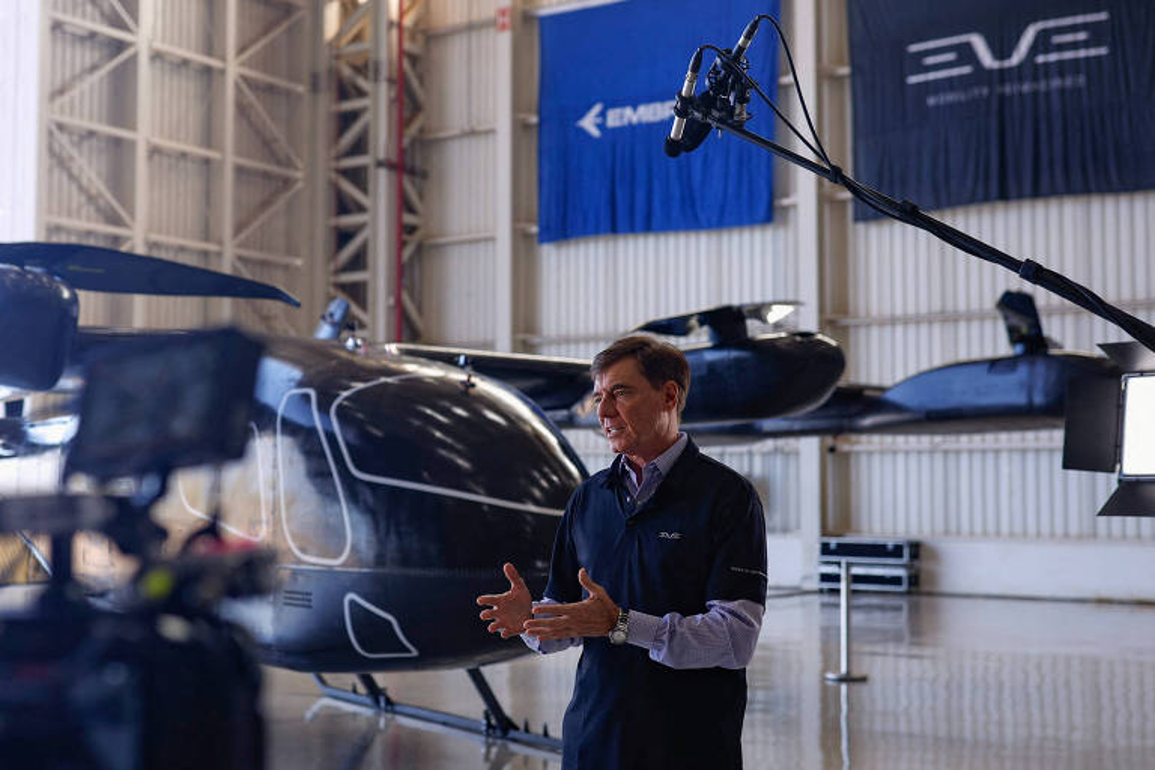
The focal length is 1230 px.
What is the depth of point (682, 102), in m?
3.01
